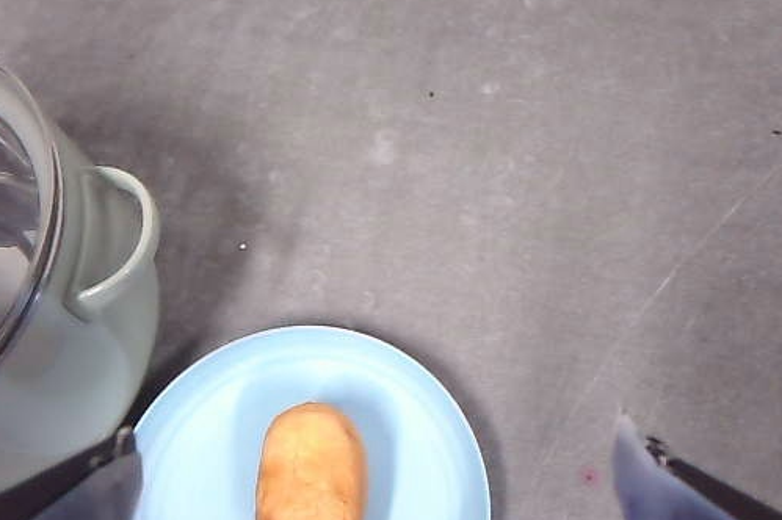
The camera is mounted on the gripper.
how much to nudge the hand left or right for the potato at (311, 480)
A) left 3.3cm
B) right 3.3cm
A

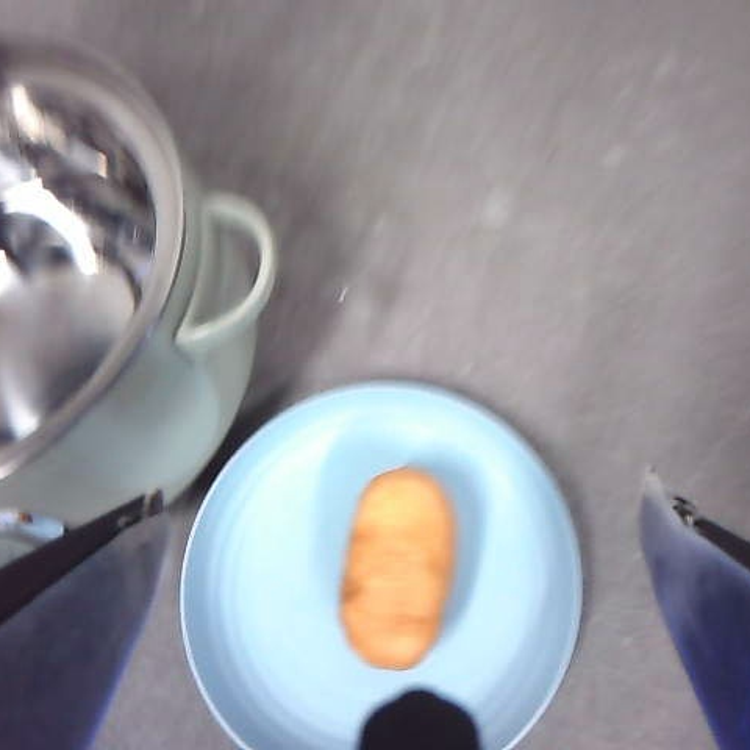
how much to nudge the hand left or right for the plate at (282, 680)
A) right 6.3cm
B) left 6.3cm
B

